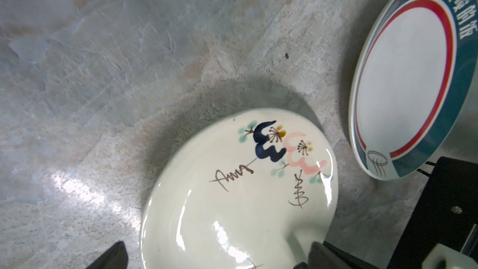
Compute the distance along the gripper's forward axis from the finger tips to the teal-rimmed white plate located at x=407, y=80. Reply in plain English. Approx. 17.1 centimeters.
need to line up on the teal-rimmed white plate located at x=407, y=80, how much each way
Reply in plain English. Approximately 22.8 centimeters right and 4.7 centimeters up.
